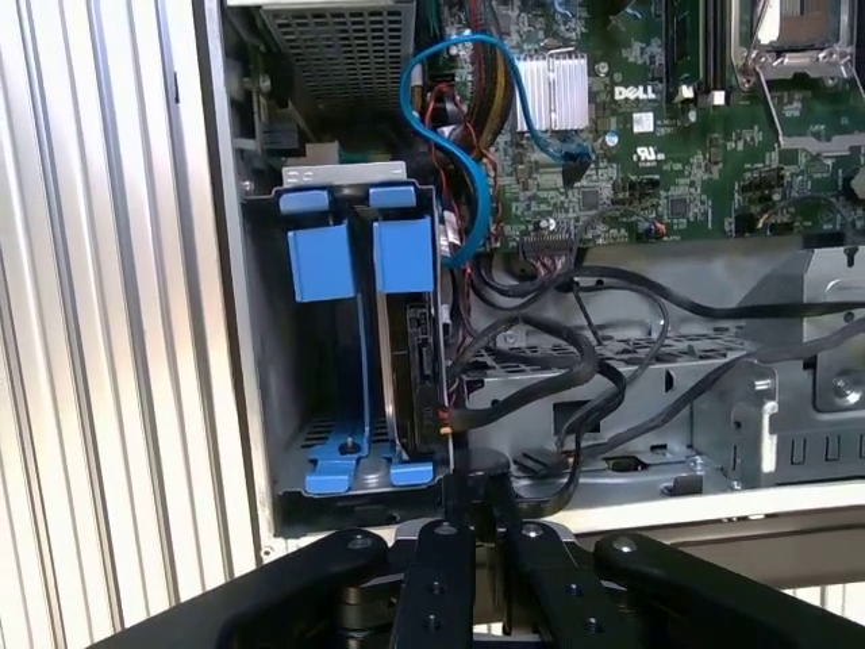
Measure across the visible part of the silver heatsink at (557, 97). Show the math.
Actual size ≈ 4.5 cm
Opposite edges: (551, 53), (562, 130)
Size in the image = √((562 − 551)² + (130 − 53)²) = 78 px
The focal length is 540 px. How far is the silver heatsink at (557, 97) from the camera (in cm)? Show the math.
Distance from the camera = focal length × actual size ÷ size in the image = 540 × 4.5 ÷ 78 = 31.2 cm
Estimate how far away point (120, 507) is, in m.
0.345
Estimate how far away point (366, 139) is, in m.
0.317
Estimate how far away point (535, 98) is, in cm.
31.9
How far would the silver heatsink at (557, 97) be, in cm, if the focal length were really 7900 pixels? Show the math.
Distance from the camera = focal length × actual size ÷ size in the image = 7900 × 4.5 ÷ 78 = 455.8 cm
